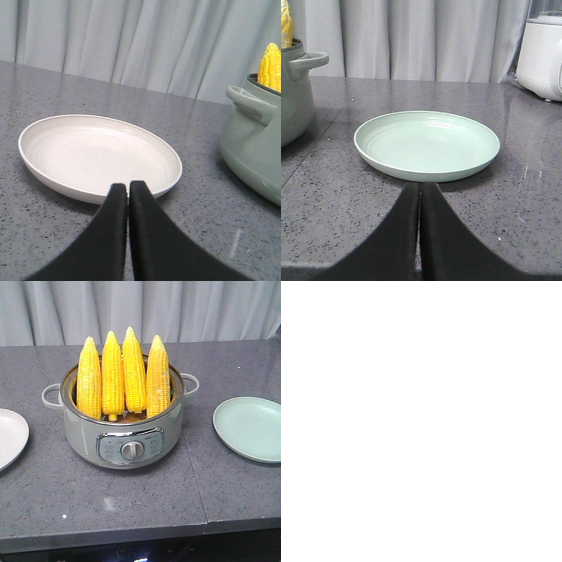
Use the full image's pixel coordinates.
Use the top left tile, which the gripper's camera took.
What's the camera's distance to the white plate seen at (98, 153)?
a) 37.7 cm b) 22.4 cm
a
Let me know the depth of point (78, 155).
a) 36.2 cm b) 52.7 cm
a
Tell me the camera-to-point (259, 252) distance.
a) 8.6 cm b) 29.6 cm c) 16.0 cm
b
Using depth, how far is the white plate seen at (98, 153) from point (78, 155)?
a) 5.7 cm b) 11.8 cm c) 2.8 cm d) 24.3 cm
c
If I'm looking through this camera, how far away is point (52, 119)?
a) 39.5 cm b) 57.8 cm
a
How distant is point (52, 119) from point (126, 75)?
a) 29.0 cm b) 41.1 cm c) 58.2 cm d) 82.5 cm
b
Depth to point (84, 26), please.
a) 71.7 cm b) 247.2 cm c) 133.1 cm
a
